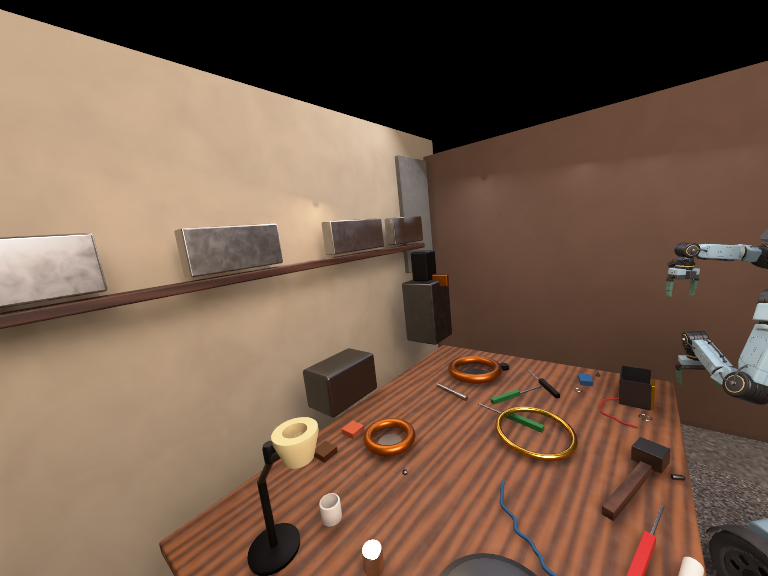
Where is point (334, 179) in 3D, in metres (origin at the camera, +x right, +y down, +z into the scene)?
(-0.388, -0.851, 2.445)

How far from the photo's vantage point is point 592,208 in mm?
2554

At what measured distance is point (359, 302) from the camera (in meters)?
2.70

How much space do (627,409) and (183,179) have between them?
2509 mm

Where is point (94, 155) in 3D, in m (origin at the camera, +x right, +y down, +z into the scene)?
(-1.277, -0.585, 1.376)

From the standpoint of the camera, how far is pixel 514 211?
2.94 metres

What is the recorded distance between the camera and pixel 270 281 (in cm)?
204.7

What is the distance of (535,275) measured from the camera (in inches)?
115.43

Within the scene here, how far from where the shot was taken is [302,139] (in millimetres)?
2206

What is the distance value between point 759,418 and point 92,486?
4031 millimetres

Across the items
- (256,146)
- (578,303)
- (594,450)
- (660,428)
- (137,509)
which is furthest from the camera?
(578,303)

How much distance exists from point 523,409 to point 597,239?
182.1cm

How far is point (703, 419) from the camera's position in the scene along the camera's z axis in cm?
238.3

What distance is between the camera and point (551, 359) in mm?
2993

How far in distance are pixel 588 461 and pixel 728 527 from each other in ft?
2.62

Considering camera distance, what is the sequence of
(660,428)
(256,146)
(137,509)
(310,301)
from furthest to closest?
(310,301)
(256,146)
(137,509)
(660,428)

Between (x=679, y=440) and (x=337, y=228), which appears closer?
(x=679, y=440)

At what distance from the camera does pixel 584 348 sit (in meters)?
2.80

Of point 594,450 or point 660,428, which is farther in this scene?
point 660,428

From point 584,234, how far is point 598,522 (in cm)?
227.5

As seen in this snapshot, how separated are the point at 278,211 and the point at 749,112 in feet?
10.01

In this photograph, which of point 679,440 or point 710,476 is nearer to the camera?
point 679,440

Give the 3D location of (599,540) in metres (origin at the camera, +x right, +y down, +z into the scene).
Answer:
(0.633, 0.741, 0.915)
